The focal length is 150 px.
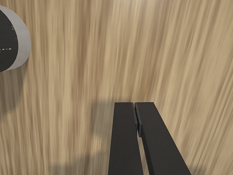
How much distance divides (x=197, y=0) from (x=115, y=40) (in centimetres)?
6.4

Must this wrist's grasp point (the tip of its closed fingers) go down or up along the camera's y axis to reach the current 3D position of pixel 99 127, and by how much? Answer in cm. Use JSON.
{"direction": "down", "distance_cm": 2.1}

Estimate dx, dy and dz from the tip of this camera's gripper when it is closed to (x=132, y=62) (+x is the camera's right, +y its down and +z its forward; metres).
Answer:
(-0.001, -0.036, 0.000)

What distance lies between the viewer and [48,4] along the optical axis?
0.360 ft

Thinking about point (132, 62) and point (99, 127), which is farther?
point (99, 127)

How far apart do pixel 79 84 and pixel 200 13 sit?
107 millimetres

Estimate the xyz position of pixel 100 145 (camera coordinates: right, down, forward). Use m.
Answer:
(-0.016, 0.057, 0.146)

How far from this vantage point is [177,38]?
11.1 centimetres

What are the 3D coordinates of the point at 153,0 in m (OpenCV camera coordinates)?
(0.026, -0.062, 0.105)

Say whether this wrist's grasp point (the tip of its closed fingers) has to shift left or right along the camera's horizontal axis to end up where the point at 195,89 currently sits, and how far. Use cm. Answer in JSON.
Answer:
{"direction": "right", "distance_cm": 5.1}

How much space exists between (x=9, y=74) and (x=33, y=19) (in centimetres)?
5.2

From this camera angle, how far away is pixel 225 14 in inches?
4.11

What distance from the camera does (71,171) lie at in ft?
0.520

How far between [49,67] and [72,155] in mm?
92

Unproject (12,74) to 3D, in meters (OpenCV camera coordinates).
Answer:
(-0.091, -0.012, 0.129)

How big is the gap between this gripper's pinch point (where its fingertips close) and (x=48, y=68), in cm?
7.9

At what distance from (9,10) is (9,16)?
0.011m

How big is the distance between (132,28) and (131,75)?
36mm

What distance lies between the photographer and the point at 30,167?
0.161 meters

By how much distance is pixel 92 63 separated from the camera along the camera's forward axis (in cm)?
12.1

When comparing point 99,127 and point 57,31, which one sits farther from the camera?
point 99,127

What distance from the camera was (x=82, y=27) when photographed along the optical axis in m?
0.113

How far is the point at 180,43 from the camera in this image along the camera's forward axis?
0.368 feet

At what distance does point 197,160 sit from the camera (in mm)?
144
